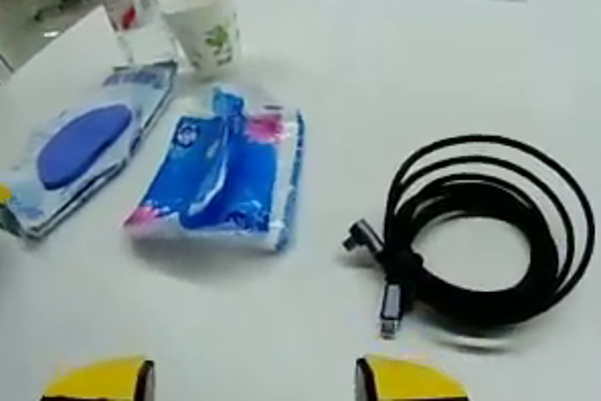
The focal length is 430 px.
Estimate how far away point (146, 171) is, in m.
0.335
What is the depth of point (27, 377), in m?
0.215
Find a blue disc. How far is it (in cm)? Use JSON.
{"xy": [75, 146], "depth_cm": 37.1}
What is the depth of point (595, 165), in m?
0.217
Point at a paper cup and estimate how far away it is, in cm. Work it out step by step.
Pixel: (203, 15)
Opposite edges: (179, 43), (235, 15)
Size in pixels = √((235 − 179)² + (43 − 15)²) = 63 px
Real size ≈ 5.9 cm
Distance = focal length × real size ÷ size in pixels = 430 × 5.9 ÷ 63 = 40.3 cm
